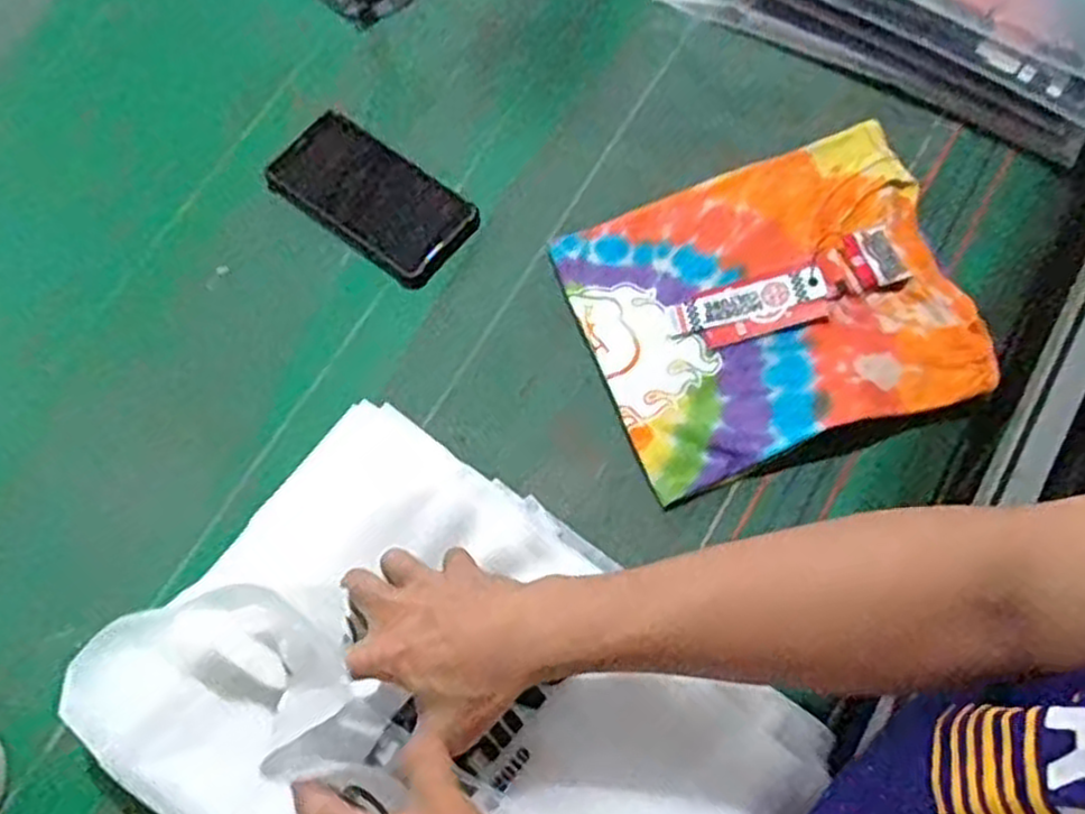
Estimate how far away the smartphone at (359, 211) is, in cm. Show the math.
Opposite edges: (292, 141), (451, 257)
Actual size parallel to the image plane ~ 15.2 cm
Size in pixels = sqrt((451 - 292)**2 + (257 - 141)**2) = 197 px
Focal length ~ 850 px
Depth = focal length * actual size / size in pixels = 850 * 15.2 / 197 = 65.6 cm
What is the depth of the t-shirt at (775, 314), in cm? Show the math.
Opposite edges: (602, 379), (934, 254)
Actual size parallel to the image plane ~ 25.4 cm
Size in pixels = sqrt((934 - 602)**2 + (379 - 254)**2) = 355 px
Depth = focal length * actual size / size in pixels = 850 * 25.4 / 355 = 60.8 cm
